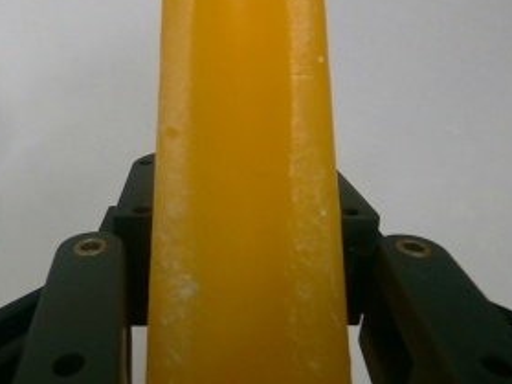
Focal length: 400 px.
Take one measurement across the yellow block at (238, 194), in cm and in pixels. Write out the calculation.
True span ≈ 3.4 cm
Edge pixels: (156, 194), (336, 194)
Span in pixels = 336 − 156 = 180 px
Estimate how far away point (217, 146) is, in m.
0.075
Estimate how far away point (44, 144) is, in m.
0.220
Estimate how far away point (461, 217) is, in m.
0.219
